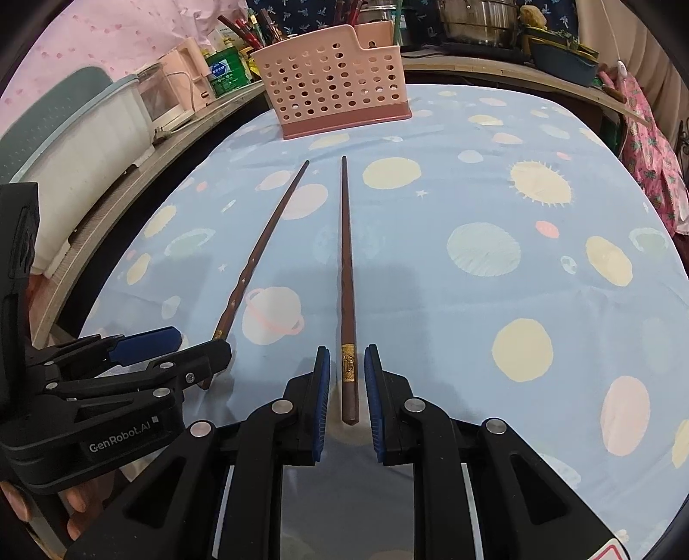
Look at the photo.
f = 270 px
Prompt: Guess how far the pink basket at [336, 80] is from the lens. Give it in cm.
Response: 25.6 centimetres.

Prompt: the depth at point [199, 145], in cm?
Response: Its depth is about 40.0 centimetres.

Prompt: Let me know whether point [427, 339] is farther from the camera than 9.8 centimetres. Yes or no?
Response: Yes

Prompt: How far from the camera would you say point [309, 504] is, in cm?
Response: Its depth is about 9.4 centimetres.

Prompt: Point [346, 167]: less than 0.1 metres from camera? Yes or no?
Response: No

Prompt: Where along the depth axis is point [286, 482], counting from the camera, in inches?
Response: About 4.0 inches.

